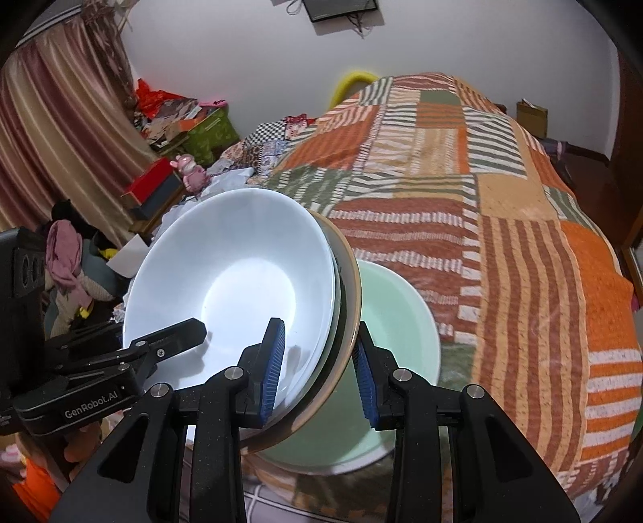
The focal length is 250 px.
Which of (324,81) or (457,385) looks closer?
(457,385)

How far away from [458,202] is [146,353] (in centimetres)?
34.9

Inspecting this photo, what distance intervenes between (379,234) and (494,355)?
185mm

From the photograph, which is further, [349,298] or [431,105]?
[431,105]

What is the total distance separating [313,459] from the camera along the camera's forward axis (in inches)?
5.37

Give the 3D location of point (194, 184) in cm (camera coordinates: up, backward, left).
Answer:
(38.1, -101.1, 55.5)

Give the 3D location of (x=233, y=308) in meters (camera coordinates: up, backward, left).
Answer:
(-0.028, -0.162, 0.055)

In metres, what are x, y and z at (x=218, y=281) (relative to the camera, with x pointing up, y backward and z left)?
(-0.010, -0.174, 0.071)

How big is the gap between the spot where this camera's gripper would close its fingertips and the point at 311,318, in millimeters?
9

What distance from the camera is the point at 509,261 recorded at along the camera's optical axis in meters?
0.201

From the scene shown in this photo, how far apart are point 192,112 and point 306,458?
2.053 m

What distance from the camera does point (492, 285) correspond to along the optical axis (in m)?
0.190

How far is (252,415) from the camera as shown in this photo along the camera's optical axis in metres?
0.063

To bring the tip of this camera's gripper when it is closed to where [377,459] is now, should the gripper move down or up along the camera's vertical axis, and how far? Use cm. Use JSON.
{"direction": "down", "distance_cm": 9.1}

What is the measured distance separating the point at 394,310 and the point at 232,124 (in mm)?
2009

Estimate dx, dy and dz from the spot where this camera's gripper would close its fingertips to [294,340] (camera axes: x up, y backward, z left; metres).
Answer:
(-0.005, -0.006, 0.012)

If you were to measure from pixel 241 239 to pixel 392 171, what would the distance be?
12.97 inches

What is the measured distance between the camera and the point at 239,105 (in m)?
1.510

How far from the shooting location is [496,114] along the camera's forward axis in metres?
0.391

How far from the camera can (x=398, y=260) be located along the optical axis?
244 millimetres

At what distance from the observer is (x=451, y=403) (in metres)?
0.064

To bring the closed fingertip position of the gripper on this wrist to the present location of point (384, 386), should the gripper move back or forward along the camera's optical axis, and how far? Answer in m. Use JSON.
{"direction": "back", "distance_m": 0.055}

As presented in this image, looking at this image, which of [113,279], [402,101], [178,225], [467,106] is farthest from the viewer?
[113,279]

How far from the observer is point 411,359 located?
16.3 centimetres

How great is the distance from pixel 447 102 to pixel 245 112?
1.583m

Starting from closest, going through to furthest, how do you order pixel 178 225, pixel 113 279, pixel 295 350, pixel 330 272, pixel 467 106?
1. pixel 330 272
2. pixel 295 350
3. pixel 178 225
4. pixel 467 106
5. pixel 113 279

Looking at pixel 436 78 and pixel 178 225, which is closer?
pixel 178 225
